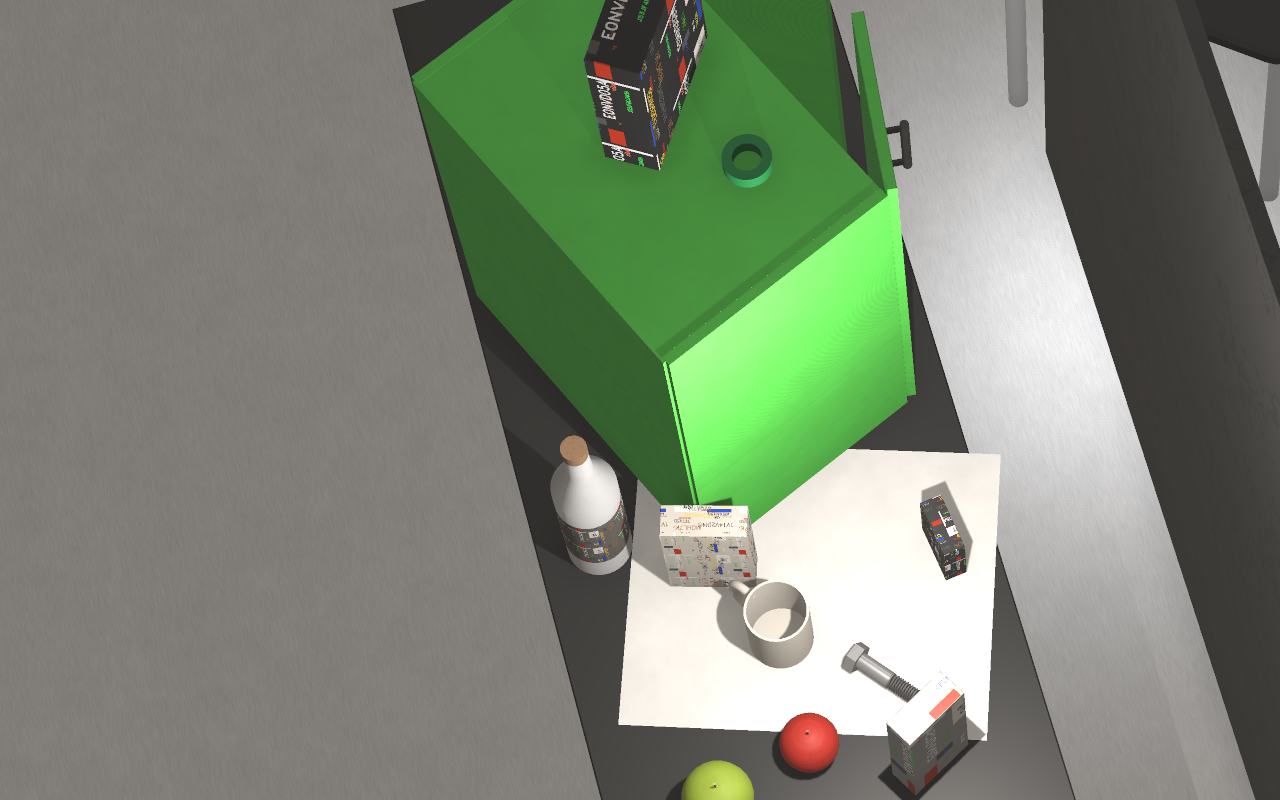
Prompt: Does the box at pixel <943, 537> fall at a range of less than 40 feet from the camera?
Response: Yep.

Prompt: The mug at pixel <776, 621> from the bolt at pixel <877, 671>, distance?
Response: 0.5 feet.

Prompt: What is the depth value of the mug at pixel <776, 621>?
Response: 17.6 feet.

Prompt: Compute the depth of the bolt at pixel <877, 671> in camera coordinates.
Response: 17.4 feet.

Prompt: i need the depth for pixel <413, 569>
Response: 21.1 feet.

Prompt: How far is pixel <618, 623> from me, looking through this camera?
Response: 17.6 feet.

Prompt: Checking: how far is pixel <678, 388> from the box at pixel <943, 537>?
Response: 1.6 feet.

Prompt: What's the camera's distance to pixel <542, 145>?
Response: 16.3 feet.

